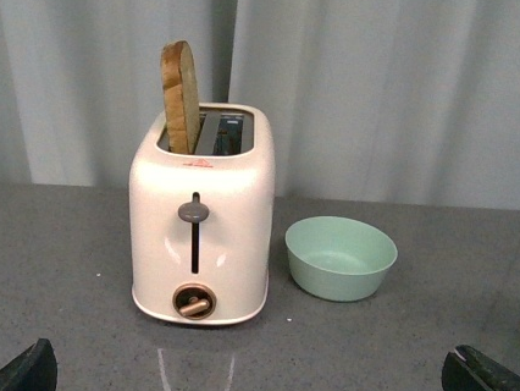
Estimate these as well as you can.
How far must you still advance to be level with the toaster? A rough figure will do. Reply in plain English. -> About 27 cm.
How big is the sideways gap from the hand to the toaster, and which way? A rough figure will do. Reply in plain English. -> About 1 cm to the left.
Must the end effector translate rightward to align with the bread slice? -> No.
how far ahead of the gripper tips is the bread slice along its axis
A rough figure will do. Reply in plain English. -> 36 cm or so.
